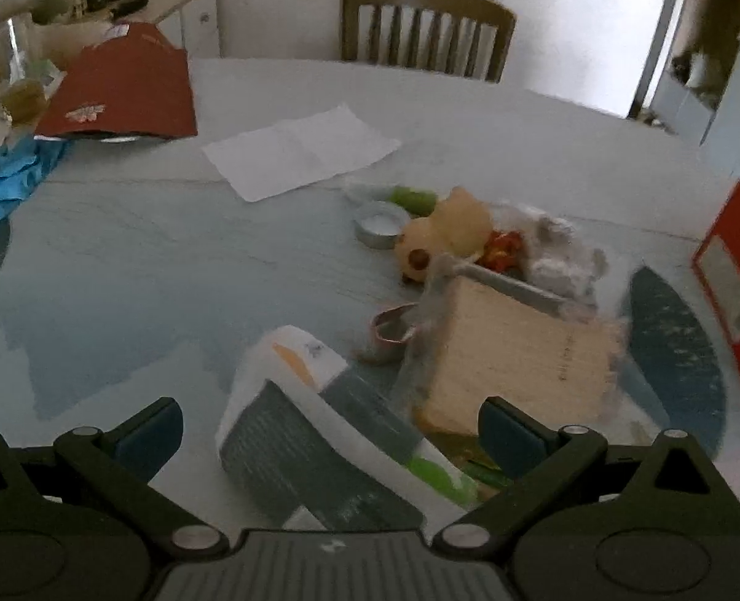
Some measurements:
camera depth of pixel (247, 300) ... 0.302 metres
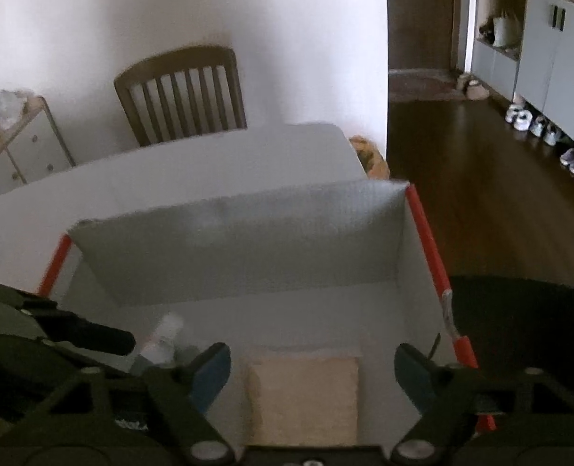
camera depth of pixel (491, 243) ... 1.289 metres
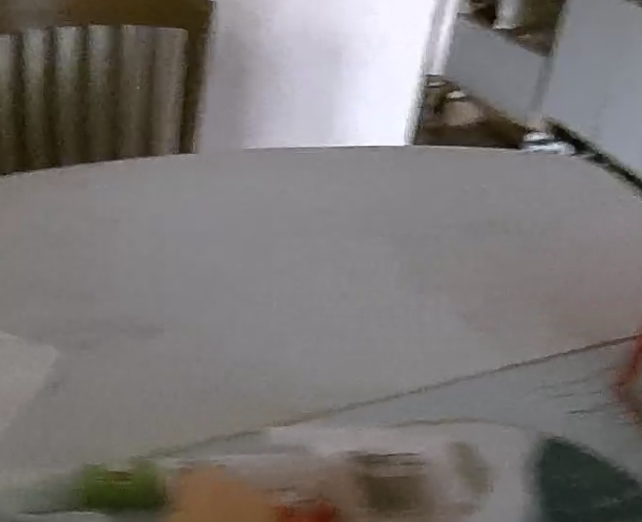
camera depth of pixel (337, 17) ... 1.322 metres
